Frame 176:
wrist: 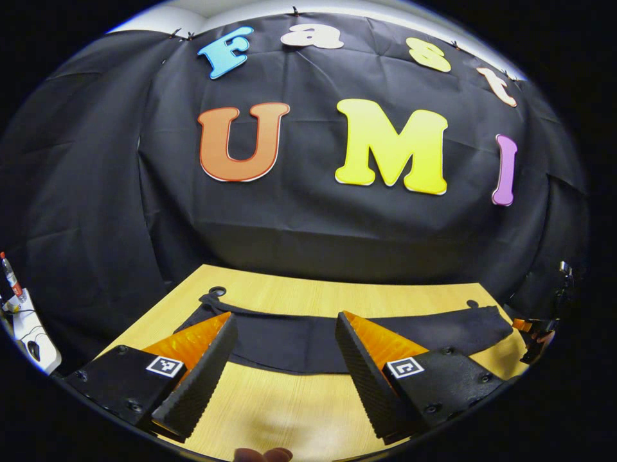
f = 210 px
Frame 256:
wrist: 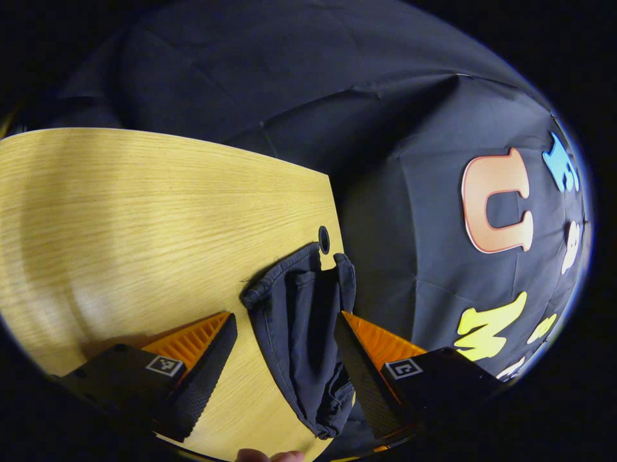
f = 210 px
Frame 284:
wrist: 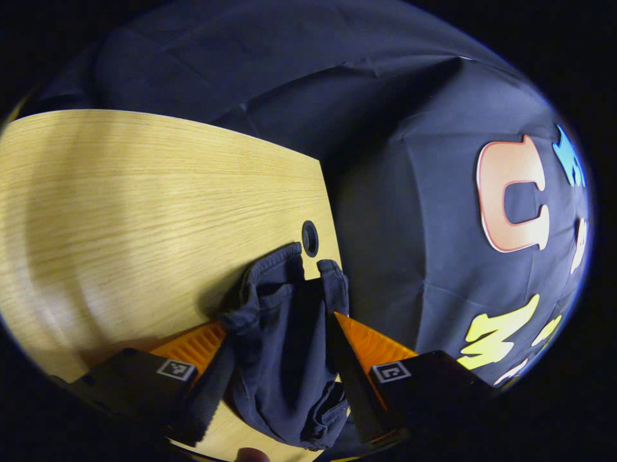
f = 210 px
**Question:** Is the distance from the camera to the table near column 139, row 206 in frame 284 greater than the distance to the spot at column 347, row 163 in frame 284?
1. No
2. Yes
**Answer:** 1

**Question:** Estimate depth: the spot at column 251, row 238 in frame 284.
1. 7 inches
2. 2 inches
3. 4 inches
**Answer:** 1

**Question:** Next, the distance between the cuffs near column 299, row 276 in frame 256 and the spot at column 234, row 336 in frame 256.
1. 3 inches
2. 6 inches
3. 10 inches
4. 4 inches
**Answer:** 4

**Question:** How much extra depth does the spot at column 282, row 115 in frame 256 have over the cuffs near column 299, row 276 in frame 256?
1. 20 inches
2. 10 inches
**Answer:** 2

